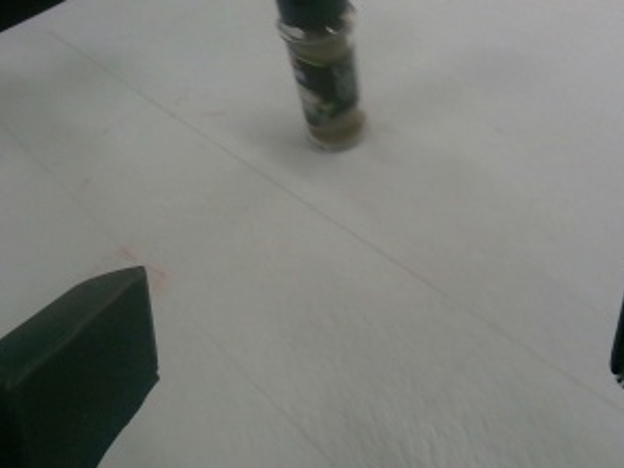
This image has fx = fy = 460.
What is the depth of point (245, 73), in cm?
36.4
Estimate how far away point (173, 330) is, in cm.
23.7
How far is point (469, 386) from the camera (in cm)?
20.0
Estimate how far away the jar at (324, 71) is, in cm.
25.6
